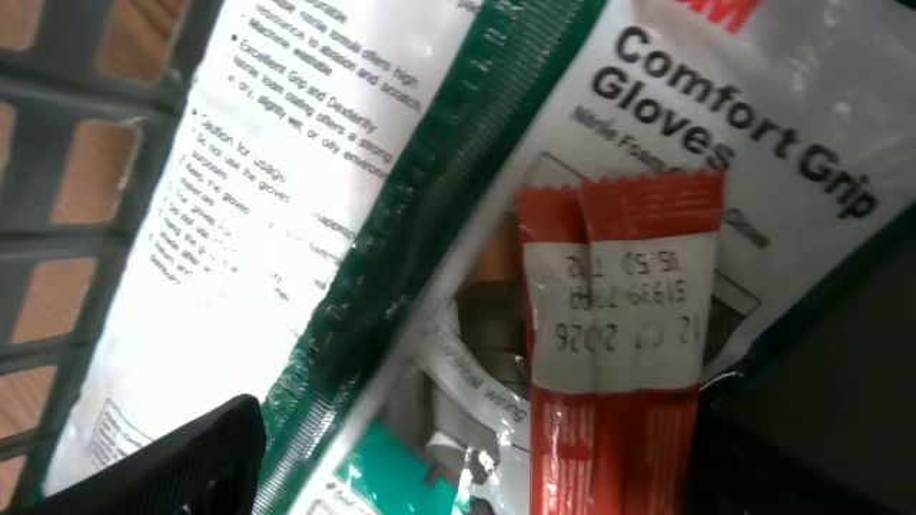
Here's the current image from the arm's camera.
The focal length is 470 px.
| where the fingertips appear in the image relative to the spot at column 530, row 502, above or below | above |
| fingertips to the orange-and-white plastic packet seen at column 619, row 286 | 4 cm |
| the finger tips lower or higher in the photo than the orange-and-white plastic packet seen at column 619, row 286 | lower |
